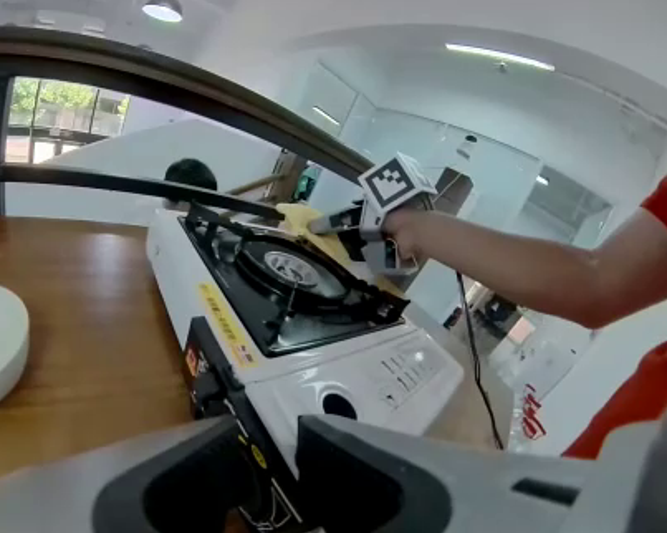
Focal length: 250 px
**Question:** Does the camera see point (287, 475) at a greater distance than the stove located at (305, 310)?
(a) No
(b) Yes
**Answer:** (a) No

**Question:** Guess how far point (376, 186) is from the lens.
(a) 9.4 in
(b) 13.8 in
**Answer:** (b) 13.8 in

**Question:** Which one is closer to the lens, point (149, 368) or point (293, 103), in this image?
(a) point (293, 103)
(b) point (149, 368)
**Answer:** (b) point (149, 368)

